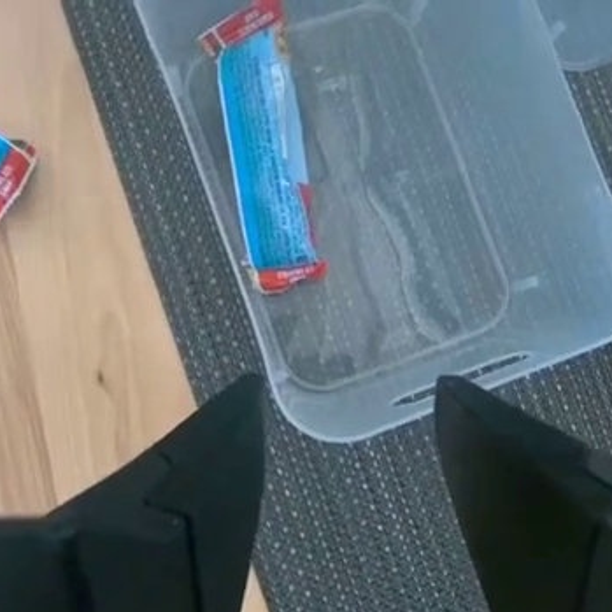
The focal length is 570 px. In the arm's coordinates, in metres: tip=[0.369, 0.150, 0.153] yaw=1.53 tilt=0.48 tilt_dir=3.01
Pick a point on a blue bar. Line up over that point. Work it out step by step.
Blue bar: at (269, 149)
Going straight down, the gripper lands at: (305, 397)
Gap right in the picture ≈ -0.018 m
Gap up in the picture ≈ 0.104 m
Picture right, in the arm's axes = (cos(yaw), sin(yaw)) = (cos(1.53), sin(1.53)) = (0.041, 0.999)
Picture up, in the arm's axes = (-sin(yaw), cos(yaw)) = (-0.999, 0.041)
Move = gap right × picture right + gap up × picture up = -0.018 × (0.041, 0.999) + 0.104 × (-0.999, 0.041) = (-0.105, -0.014) m
Goal = tip + move = (0.369, 0.150) + (-0.105, -0.014) = (0.264, 0.136) m
Length of the move = √((-0.105)² + (-0.014)²) = 0.106 m
Already lined up (within 0.02 m)? 0.106 ≥ 0.02, so no
